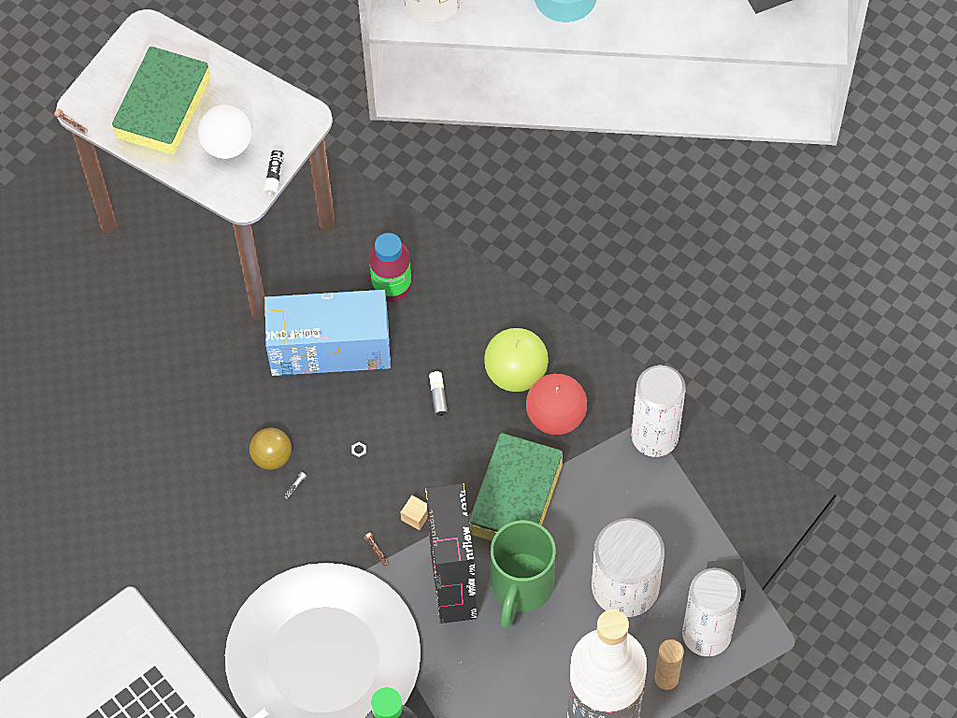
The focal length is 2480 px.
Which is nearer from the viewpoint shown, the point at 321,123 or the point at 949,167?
the point at 321,123

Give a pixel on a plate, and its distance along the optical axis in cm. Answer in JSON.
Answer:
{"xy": [321, 644], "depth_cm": 268.1}

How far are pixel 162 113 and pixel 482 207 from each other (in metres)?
1.122

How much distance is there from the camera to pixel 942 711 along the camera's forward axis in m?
3.370

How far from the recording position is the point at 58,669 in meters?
2.664

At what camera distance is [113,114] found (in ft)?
8.839

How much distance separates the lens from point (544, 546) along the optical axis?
8.779 ft

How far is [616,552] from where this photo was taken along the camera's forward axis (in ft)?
8.562

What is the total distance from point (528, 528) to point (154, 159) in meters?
0.565

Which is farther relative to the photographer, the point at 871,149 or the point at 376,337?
the point at 871,149

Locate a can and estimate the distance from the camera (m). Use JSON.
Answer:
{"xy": [627, 567], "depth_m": 2.602}

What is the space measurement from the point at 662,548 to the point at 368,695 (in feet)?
1.156

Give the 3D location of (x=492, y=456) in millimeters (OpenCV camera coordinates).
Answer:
(16, 108, 2740)

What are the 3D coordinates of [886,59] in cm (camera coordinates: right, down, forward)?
(63.1, -46.3, 383.3)

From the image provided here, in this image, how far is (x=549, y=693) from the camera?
2.657 meters

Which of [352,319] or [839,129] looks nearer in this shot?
[352,319]

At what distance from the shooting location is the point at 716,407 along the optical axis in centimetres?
357.6

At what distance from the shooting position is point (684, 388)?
2.669m

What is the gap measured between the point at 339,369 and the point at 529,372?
0.223 metres
